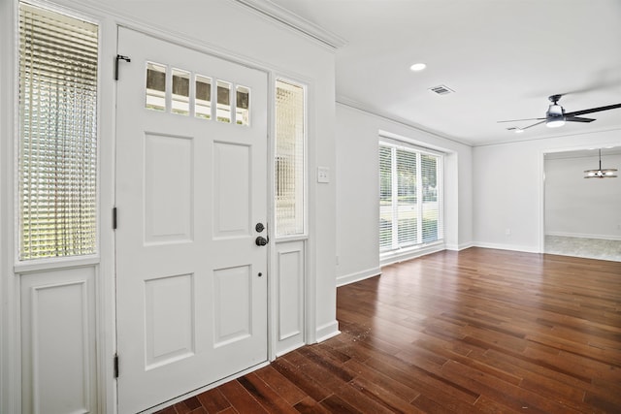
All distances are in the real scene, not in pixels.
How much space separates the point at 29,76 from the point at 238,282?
1.60 metres

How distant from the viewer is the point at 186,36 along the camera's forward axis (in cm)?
187

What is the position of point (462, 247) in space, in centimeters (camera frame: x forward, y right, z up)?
(724, 369, -99)

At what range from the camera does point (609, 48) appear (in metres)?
2.79

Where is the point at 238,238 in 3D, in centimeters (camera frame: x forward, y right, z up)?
(211, -51, -23)

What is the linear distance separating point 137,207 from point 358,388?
1.79 metres

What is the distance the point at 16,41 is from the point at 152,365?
182 centimetres

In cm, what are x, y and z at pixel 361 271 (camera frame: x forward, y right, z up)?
(464, 79, -101)

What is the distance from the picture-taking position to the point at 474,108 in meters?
4.62

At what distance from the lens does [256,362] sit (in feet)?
7.25

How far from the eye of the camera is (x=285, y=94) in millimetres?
2459

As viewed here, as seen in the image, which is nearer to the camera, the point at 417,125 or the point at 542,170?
the point at 417,125

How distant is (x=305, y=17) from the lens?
237 cm

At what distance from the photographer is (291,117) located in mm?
2484

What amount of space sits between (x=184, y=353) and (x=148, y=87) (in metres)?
1.65

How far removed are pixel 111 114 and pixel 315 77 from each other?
5.30 feet

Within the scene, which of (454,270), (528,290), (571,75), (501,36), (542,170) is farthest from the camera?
(542,170)

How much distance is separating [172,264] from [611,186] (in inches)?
466

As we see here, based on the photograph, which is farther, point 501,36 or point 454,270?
point 454,270

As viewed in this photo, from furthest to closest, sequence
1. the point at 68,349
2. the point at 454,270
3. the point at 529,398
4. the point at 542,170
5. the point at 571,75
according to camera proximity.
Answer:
the point at 542,170, the point at 454,270, the point at 571,75, the point at 529,398, the point at 68,349

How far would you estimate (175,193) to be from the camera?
1845mm

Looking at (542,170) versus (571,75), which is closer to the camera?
(571,75)

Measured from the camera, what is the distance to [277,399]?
1.85 m
